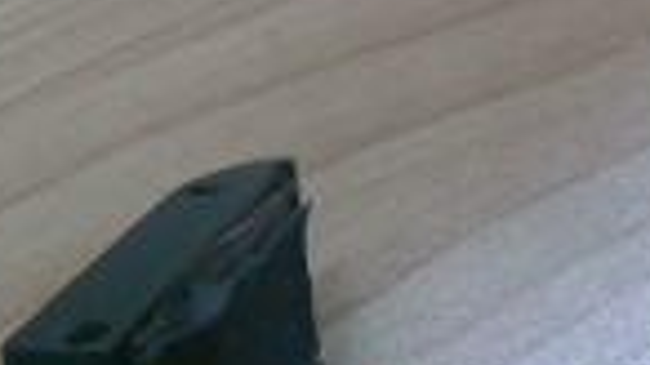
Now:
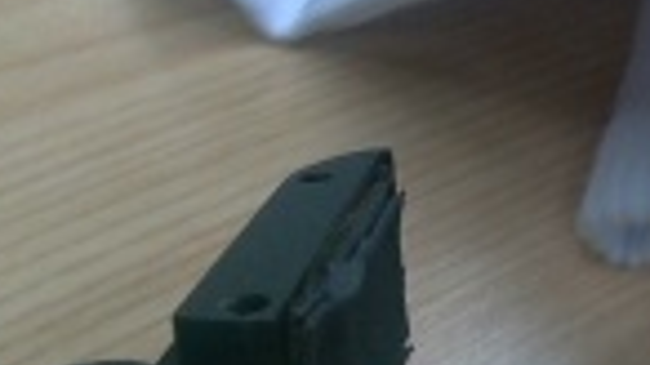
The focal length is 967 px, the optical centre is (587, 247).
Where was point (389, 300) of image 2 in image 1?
on the gripper
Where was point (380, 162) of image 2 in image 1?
on the gripper
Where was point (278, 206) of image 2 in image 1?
on the gripper
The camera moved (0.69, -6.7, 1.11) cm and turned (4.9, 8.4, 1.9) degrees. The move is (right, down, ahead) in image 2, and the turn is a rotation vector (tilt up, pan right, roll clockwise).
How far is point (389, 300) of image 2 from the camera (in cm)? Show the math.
In image 1: it moves with the camera, so can't triangulate
Depth: about 9.8 cm
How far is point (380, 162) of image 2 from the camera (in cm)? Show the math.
In image 1: it moves with the camera, so can't triangulate
Depth: about 10.2 cm
